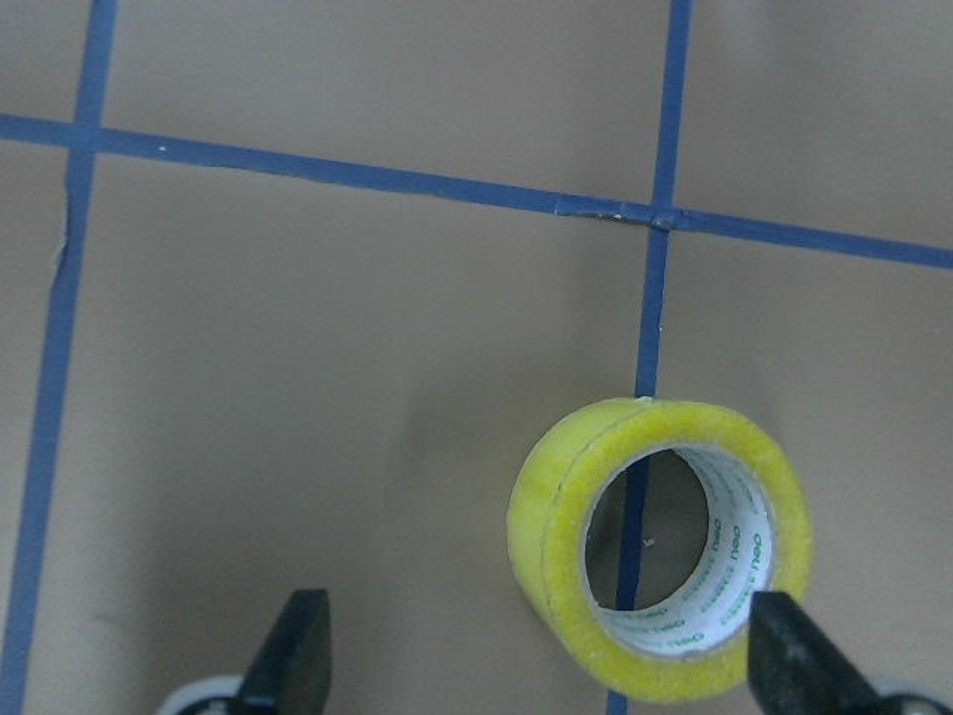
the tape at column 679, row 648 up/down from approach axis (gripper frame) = 7 centimeters down
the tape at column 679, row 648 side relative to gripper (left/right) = right
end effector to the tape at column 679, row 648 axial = 10 centimeters
